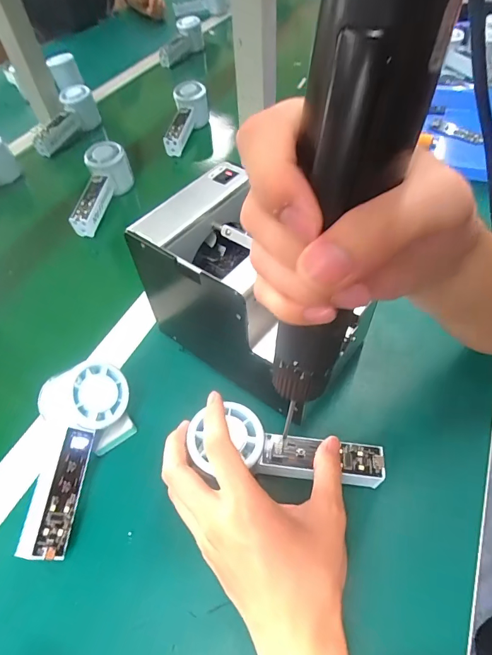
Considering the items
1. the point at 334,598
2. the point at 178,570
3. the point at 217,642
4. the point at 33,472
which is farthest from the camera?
the point at 33,472

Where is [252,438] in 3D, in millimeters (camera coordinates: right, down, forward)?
(5, 84, 293)

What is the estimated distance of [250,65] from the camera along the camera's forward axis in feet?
1.577

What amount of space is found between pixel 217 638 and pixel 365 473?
15.4 centimetres

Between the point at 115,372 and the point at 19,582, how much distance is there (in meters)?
0.173

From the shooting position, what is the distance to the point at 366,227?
0.398 ft

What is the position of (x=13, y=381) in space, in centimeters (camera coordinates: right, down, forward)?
(-31.4, 7.3, 52.6)

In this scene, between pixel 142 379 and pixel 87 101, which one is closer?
pixel 142 379

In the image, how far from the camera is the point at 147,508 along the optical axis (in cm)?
32.5

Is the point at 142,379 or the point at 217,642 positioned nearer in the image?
the point at 217,642

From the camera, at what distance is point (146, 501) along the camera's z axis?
330mm

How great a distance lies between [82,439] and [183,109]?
2.010 ft

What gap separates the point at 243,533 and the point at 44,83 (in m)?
0.837

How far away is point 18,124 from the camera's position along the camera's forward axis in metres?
0.812

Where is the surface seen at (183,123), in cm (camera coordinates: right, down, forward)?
(-10.9, -35.5, 67.4)

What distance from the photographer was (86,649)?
268 millimetres

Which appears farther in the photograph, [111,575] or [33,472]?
[33,472]

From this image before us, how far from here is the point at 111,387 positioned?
1.109ft

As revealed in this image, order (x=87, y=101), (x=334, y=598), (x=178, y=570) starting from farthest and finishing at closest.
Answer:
(x=87, y=101) > (x=178, y=570) > (x=334, y=598)

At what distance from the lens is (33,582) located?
11.69 inches

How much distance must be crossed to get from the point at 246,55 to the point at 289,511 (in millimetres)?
502

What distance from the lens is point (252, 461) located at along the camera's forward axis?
11.21 inches

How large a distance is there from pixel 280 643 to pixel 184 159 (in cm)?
75.5
